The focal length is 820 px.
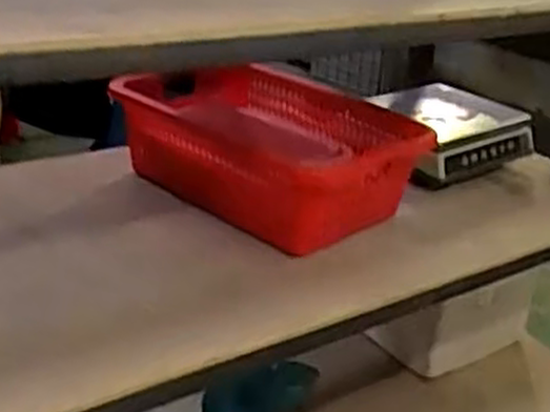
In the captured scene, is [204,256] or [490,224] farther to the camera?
[490,224]

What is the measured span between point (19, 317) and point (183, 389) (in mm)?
231

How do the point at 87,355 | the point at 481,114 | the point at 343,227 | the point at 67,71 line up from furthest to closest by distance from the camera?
the point at 481,114, the point at 343,227, the point at 87,355, the point at 67,71

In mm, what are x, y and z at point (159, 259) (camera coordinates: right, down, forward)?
(-158, 72, 1130)

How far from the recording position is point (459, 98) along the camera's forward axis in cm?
156.2

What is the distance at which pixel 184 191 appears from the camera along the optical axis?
4.339 feet

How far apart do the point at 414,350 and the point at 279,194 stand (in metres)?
0.601

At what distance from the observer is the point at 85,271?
108.9cm

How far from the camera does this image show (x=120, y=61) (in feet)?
2.294

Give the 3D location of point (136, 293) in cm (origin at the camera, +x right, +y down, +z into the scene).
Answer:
(-17.7, 11.2, 106.0)

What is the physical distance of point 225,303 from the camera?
1029 millimetres

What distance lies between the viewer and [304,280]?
107.3cm

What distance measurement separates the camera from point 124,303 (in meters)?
1.030

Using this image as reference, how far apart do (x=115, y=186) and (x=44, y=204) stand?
0.400 ft

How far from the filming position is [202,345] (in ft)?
3.065

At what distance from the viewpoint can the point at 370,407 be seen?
4.965 feet

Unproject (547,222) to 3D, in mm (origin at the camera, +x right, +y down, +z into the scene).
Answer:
(442, 26, 1340)

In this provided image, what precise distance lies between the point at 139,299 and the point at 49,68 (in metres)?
0.427

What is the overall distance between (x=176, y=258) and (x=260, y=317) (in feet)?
0.672

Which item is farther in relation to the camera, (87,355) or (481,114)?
(481,114)

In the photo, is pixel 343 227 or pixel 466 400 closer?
pixel 343 227

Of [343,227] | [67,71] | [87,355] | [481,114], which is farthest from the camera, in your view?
[481,114]

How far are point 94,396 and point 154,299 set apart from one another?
0.190 meters
